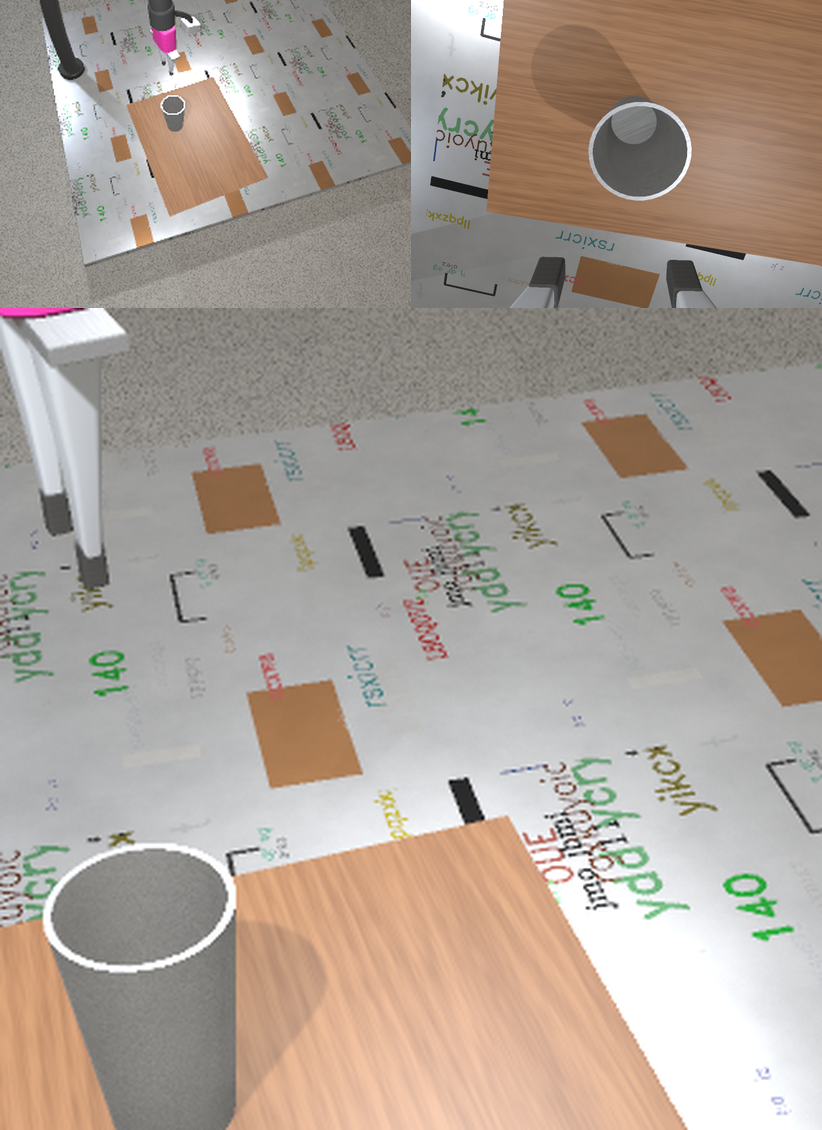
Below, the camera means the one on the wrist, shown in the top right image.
Question: What left-right shift would put the TCP in line with the cup near (640, 150)? Roughly is fine. Don't use digits.
Answer: two centimetres to the right

Question: How far in front of the end effector tip, along its axis, is the cup near (640, 150)? Roughly is fine. Don't use digits.
Answer: twenty-four centimetres

